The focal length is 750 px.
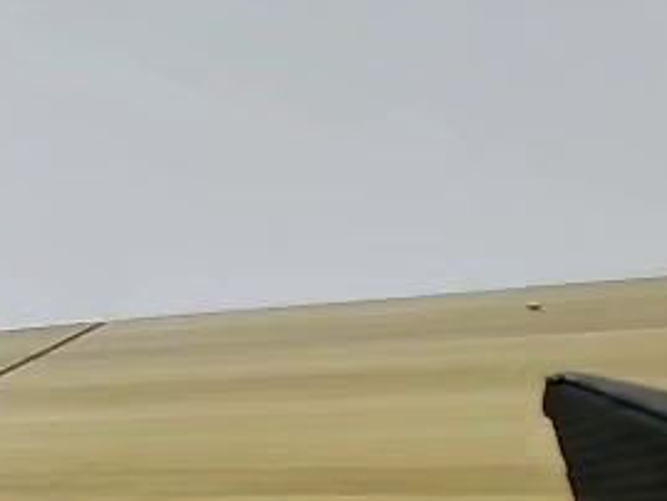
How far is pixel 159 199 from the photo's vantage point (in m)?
0.595

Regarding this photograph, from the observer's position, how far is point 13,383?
52.4 centimetres

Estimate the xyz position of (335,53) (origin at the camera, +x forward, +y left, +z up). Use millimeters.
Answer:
(547, 0, 138)

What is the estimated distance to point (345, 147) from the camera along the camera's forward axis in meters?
0.570

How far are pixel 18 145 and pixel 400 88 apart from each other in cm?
29.9

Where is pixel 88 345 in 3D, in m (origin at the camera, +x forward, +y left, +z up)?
(0.591, 0.201, -0.078)

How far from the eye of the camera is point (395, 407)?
1.336ft

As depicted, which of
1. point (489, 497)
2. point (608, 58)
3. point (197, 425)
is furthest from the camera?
point (608, 58)

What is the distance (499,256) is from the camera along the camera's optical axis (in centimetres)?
59.0

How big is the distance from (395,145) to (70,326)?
317mm

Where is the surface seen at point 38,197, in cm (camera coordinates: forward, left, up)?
(59.0, 24.1, 4.4)

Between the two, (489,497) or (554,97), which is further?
(554,97)

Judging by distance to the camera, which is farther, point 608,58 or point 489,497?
point 608,58

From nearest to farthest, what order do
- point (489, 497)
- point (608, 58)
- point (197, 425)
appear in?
point (489, 497) → point (197, 425) → point (608, 58)

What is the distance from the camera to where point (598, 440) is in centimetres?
9.1

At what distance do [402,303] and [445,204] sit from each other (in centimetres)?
8.4

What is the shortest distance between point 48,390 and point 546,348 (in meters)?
0.333

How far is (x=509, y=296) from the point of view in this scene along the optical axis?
59.4cm

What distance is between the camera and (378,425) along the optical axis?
0.382 meters

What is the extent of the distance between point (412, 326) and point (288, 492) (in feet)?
0.833

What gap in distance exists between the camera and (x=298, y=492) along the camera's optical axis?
1.028ft

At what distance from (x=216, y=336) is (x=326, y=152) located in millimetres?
164

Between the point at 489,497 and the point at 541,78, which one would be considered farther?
the point at 541,78
